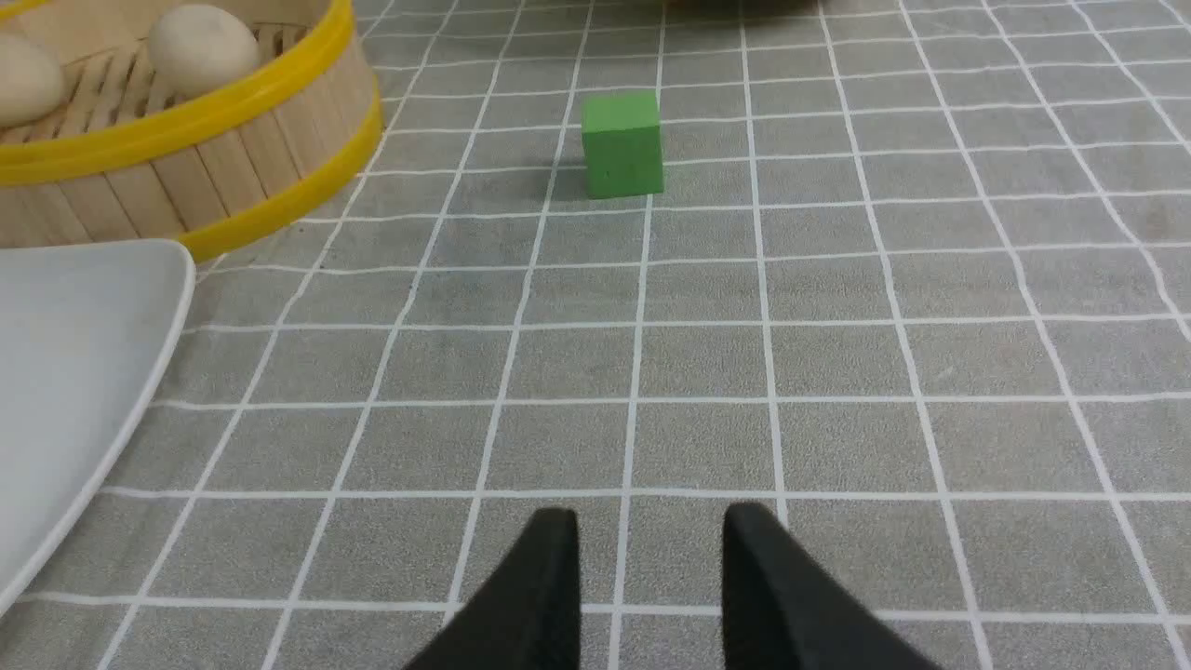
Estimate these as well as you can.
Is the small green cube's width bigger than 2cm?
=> Yep.
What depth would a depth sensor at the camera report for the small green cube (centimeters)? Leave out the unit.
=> 37.3
